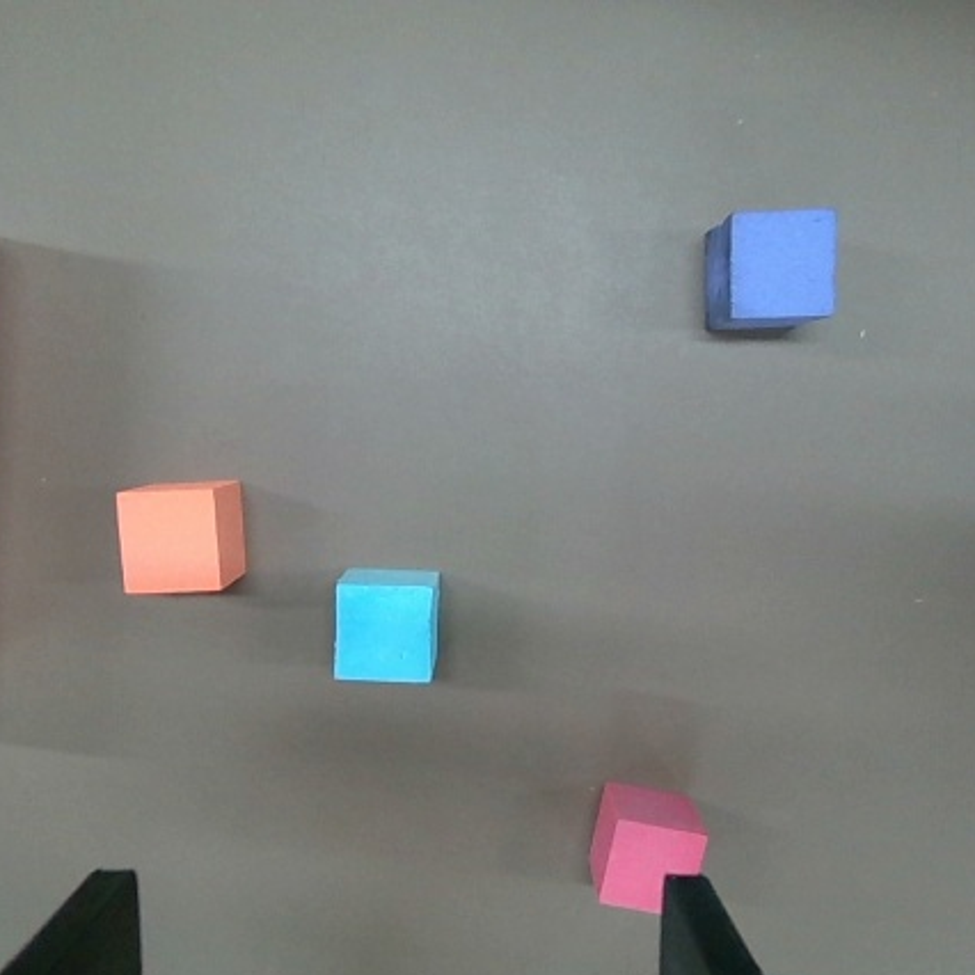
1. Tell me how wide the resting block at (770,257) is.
2.8 in.
